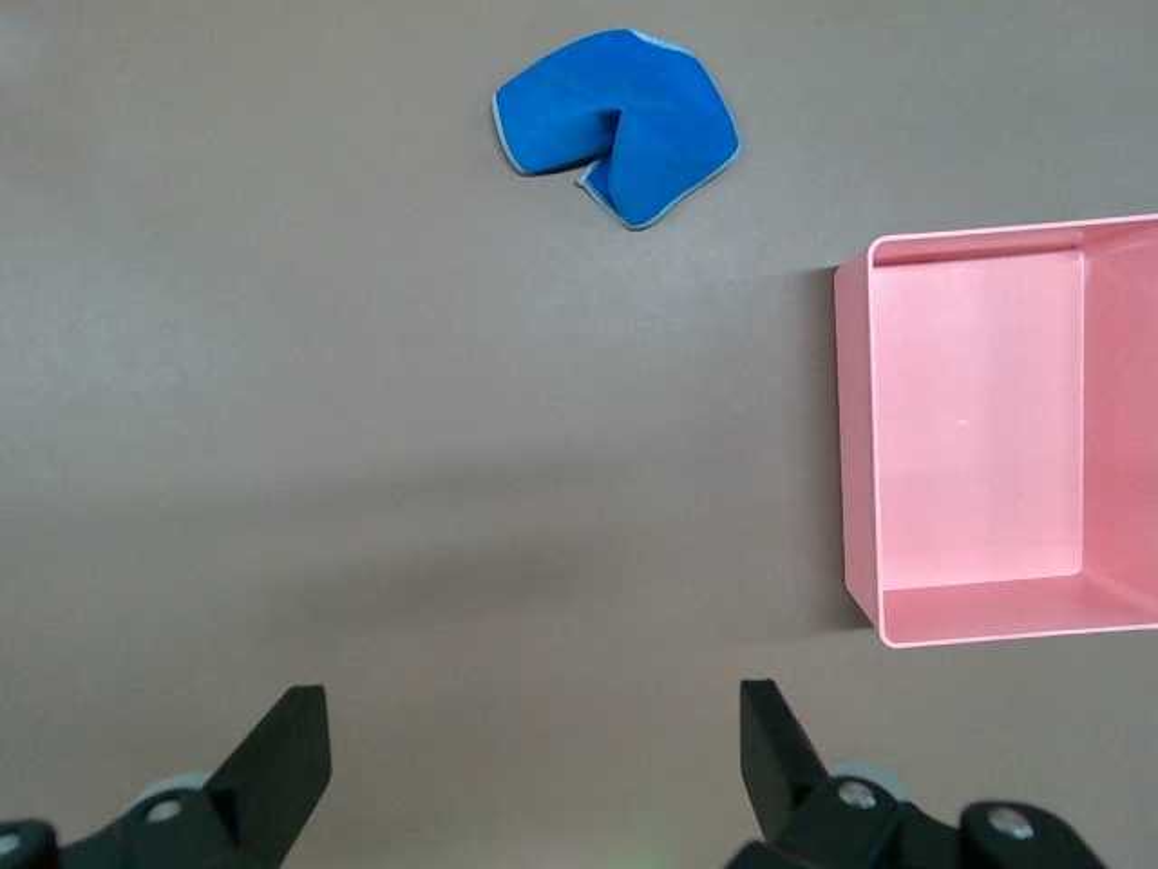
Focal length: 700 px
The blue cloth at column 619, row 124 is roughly 15.7 cm across.
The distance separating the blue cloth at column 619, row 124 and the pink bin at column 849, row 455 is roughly 34.0 cm.
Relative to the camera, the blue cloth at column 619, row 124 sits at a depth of 56.2 cm.
